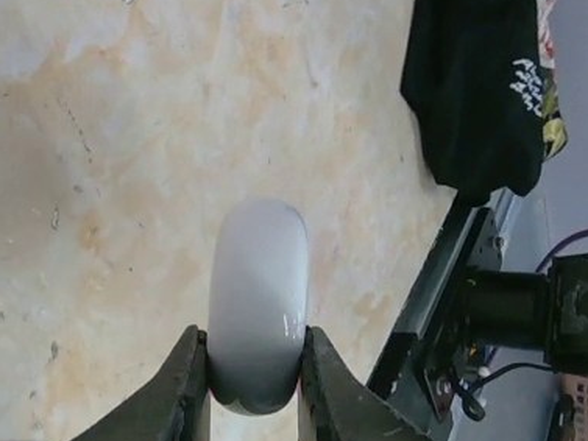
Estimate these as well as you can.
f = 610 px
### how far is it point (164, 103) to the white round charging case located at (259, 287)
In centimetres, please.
13.5 cm

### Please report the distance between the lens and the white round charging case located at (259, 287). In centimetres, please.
11.8 cm

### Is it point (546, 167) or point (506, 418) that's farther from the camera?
Point (546, 167)

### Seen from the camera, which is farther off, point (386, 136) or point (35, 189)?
Point (386, 136)

